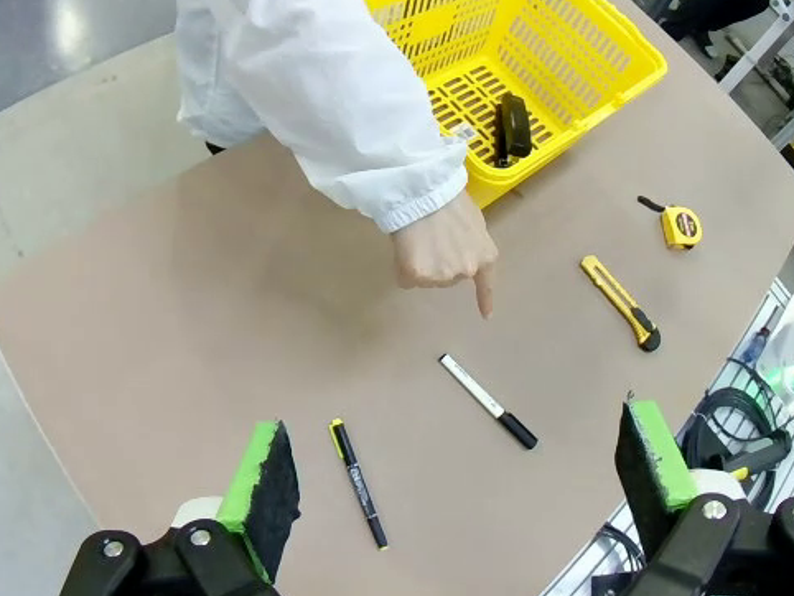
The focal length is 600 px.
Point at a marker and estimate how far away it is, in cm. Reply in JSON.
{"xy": [509, 423], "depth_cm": 59.7}
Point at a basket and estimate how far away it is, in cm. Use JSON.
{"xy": [488, 25], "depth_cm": 78.8}
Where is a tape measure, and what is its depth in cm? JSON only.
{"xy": [682, 228], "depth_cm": 78.1}
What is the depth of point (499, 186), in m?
0.524
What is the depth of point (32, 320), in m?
0.517
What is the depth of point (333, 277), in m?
0.630
